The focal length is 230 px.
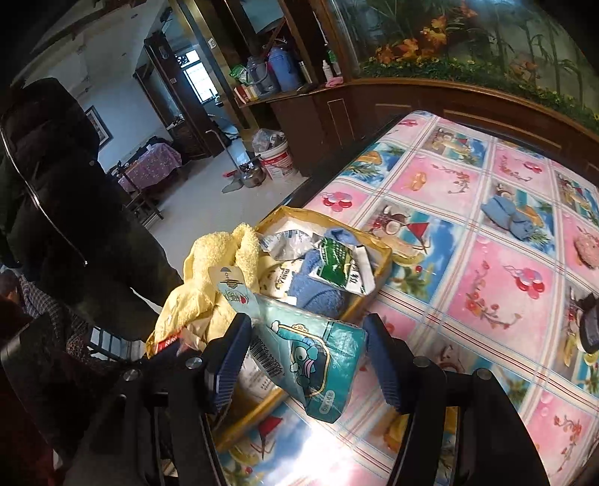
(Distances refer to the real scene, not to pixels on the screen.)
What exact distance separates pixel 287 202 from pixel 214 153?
349.6cm

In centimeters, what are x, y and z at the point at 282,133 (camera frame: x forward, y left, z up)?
(169.4, 18.6, 102.0)

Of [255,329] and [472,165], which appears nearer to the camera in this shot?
[255,329]

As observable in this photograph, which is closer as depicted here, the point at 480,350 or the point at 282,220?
the point at 480,350

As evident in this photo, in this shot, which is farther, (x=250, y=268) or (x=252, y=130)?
(x=252, y=130)

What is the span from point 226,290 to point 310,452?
0.172m

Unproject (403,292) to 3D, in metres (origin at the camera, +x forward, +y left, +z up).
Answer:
(0.231, -0.105, -0.038)

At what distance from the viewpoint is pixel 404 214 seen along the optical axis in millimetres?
294

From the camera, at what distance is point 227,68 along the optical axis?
1360 mm

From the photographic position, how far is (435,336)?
18.9 cm

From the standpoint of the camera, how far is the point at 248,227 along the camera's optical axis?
27.0cm

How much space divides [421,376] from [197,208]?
8.444 feet

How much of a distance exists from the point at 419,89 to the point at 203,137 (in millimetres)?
3205

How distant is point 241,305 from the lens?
128 mm

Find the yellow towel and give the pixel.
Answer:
(209, 284)

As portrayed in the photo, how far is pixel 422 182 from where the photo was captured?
0.320 m

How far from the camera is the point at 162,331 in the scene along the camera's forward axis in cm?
21.5

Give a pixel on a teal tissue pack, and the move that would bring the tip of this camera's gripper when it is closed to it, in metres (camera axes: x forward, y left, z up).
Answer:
(310,355), offset (-0.022, -0.002, -0.012)

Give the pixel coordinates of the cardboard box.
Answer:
(378,262)

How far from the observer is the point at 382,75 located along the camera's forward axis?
922mm
